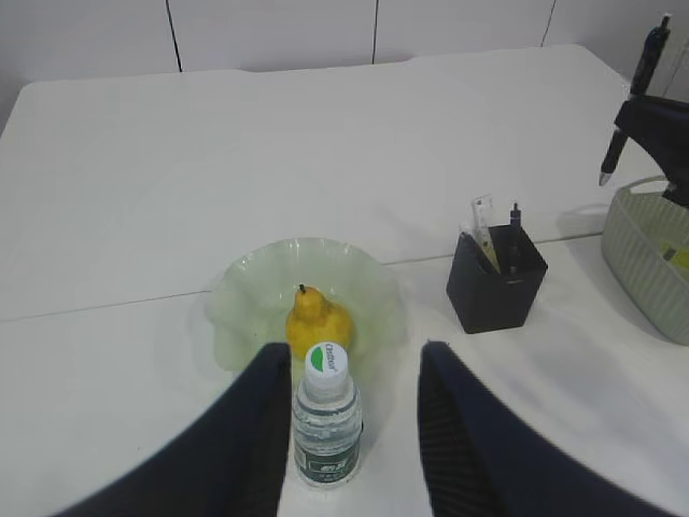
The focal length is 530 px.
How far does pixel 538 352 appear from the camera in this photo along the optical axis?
60.5 cm

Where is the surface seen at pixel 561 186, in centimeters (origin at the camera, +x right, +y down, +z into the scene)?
(33.9, -8.5, 83.7)

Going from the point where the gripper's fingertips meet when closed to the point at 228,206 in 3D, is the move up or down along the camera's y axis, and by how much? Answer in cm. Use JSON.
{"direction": "up", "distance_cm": 8.3}

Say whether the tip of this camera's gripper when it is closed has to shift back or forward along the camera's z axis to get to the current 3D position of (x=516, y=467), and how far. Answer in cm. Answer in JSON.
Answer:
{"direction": "back", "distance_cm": 4.8}

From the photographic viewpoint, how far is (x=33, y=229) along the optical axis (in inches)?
28.88

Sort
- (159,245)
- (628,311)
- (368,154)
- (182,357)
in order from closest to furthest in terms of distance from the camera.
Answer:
(182,357)
(628,311)
(159,245)
(368,154)

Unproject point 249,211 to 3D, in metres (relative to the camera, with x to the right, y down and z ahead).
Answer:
(-0.141, -0.043, 0.774)

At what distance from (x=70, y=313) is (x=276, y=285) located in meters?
0.242

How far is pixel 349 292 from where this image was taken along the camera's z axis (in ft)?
2.100

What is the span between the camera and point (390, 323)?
582 millimetres

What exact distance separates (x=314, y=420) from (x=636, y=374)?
389 millimetres

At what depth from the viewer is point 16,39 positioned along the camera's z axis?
0.966 m

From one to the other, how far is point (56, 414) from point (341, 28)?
0.859 m

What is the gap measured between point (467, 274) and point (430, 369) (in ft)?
1.656

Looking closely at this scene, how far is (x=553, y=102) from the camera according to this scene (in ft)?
3.370

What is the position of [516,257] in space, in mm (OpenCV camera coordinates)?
(197, 19, 614)

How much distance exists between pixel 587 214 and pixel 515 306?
0.278 m

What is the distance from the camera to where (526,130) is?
95.5 centimetres

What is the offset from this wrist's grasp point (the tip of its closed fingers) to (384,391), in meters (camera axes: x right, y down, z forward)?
(0.040, 0.128, 0.443)

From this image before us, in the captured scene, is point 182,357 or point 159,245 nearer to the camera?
point 182,357

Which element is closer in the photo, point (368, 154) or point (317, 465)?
point (317, 465)

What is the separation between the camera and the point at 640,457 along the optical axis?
1.701 feet

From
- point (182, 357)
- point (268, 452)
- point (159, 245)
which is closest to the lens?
point (268, 452)

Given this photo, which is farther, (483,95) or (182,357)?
(483,95)

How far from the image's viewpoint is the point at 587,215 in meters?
0.786

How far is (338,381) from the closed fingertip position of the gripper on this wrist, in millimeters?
268

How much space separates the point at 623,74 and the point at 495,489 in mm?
1477
